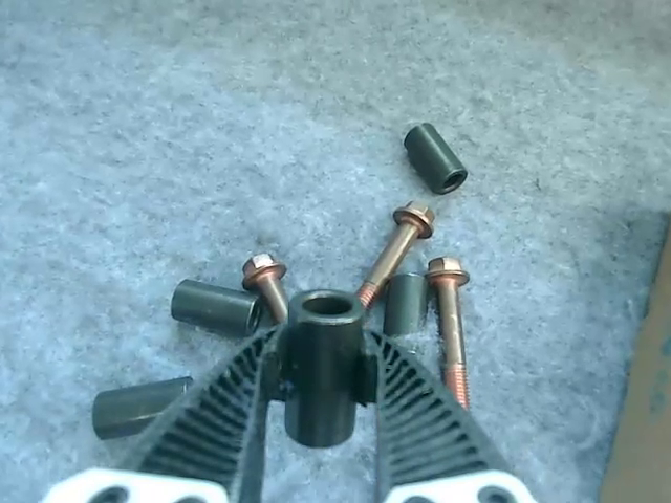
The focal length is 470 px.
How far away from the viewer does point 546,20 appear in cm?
30.9

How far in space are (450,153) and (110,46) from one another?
8.58 inches

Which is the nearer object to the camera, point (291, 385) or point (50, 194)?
point (291, 385)

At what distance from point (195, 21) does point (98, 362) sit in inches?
8.67

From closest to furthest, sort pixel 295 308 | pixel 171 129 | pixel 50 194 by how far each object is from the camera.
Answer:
pixel 295 308 < pixel 50 194 < pixel 171 129

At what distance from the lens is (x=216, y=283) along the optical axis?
8.44 inches

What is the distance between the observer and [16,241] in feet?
0.734

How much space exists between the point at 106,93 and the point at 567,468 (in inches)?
11.61

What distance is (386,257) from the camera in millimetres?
213

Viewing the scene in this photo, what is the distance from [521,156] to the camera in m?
0.253

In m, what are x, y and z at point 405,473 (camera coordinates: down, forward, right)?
(0.037, 0.079, 0.010)

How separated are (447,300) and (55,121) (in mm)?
231

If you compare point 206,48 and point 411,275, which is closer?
point 411,275

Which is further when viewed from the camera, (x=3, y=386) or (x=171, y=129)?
(x=171, y=129)

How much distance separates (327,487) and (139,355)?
9.4 cm

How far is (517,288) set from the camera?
21.6 centimetres

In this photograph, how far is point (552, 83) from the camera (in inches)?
11.05

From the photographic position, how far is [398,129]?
0.858ft

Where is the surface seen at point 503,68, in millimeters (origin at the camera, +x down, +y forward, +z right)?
(-111, 286, 94)

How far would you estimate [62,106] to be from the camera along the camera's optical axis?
0.266 m

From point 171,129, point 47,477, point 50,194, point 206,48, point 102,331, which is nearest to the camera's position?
point 47,477

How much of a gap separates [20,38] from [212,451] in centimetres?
32.7

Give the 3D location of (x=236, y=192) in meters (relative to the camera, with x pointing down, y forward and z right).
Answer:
(-0.030, 0.239, -0.056)
